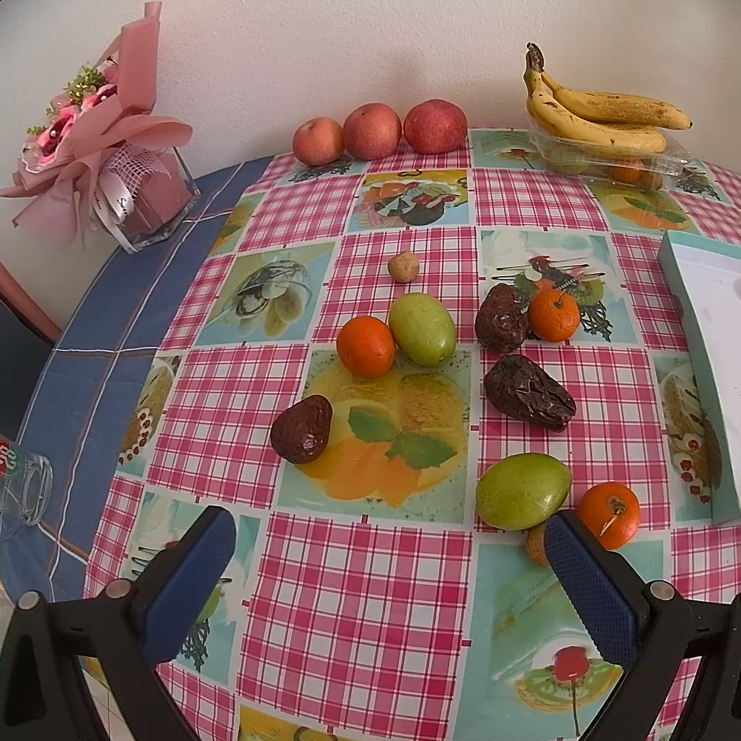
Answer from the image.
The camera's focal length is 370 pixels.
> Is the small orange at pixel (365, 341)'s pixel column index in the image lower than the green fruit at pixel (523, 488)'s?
yes
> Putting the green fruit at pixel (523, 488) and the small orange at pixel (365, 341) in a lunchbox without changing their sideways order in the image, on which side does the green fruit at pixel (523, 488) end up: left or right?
right
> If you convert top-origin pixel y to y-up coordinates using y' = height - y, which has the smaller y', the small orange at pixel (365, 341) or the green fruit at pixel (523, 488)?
the green fruit
